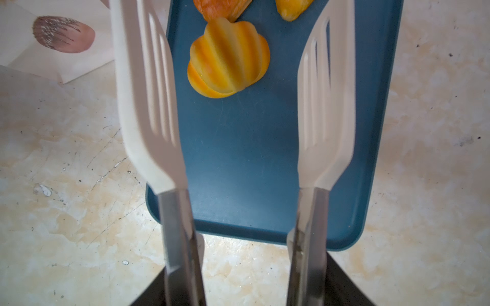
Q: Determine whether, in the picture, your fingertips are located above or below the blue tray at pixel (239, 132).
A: below
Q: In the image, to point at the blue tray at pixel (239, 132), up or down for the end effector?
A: up
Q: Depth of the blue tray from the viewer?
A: approximately 21.0 cm
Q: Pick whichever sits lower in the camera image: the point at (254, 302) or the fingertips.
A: the point at (254, 302)
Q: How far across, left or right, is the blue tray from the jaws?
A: 0.8 cm left
